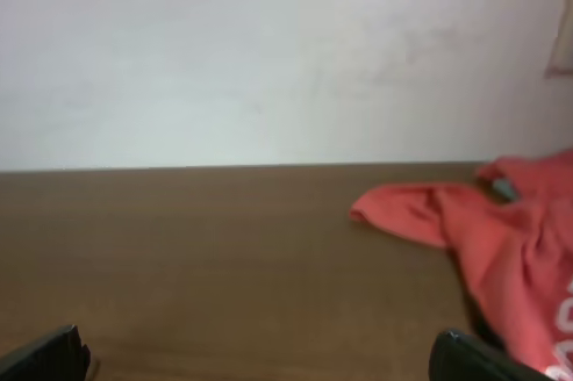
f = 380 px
Question: Sideways move to line up with the red cloth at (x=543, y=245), please. (in cm) Answer in a sentence.
Answer: Relative to the jaws, the side-to-side position of the red cloth is 26.1 cm to the right.

Question: Estimate how much forward motion is left before the fingertips come level with the red cloth. (in cm) Answer in a sentence.
Answer: Moving straight along its axis, the tool tip reaches the level of the red cloth after 22.8 cm.

